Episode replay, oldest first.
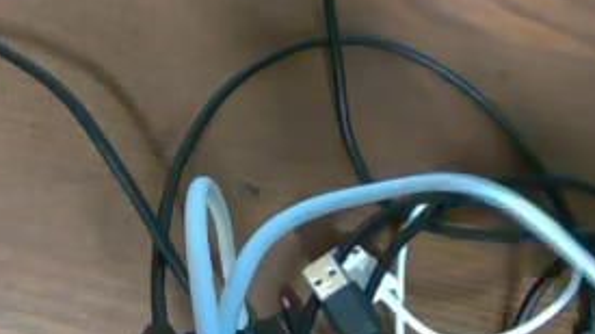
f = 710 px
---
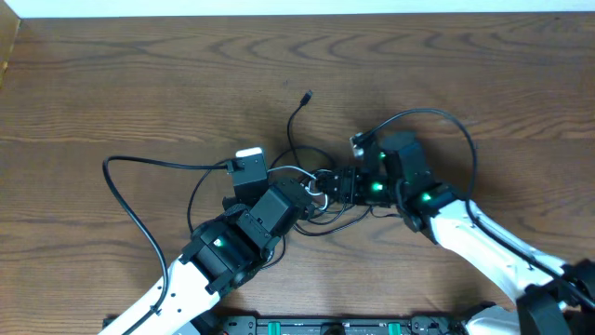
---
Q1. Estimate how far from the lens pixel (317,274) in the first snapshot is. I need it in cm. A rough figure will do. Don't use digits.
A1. Twenty-eight centimetres

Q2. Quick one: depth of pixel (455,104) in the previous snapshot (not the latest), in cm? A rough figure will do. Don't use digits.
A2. Thirty-one centimetres

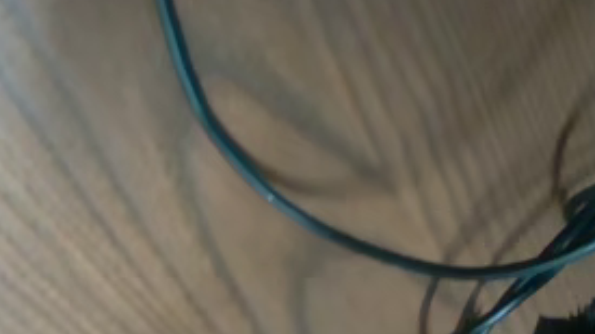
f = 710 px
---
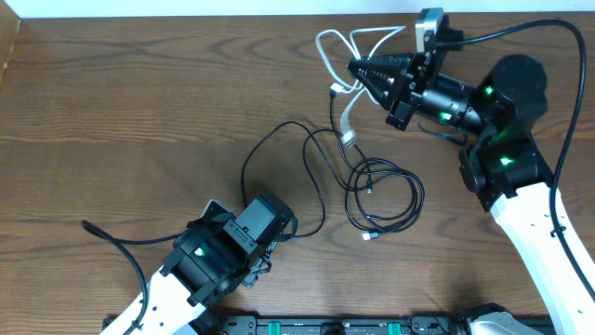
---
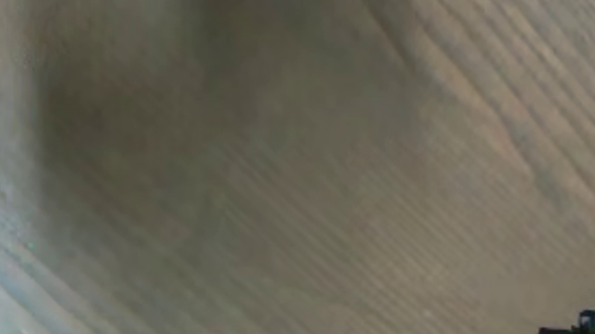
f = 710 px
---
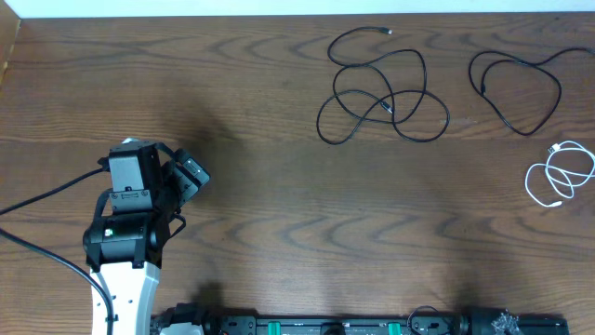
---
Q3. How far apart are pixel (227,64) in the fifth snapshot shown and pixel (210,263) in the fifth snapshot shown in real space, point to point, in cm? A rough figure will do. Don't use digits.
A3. Eight centimetres

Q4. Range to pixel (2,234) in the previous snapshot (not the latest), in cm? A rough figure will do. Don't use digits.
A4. Twenty-five centimetres

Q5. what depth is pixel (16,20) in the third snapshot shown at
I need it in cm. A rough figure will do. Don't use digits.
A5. Twenty centimetres

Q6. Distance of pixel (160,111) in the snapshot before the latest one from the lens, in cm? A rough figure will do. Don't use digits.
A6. Twenty-eight centimetres

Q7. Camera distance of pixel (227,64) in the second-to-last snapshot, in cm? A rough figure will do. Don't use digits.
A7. Twenty-nine centimetres

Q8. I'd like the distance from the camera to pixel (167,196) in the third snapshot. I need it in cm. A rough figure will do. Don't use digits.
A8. Twenty-four centimetres

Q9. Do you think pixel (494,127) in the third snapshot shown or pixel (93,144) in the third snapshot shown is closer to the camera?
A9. Pixel (93,144) in the third snapshot shown

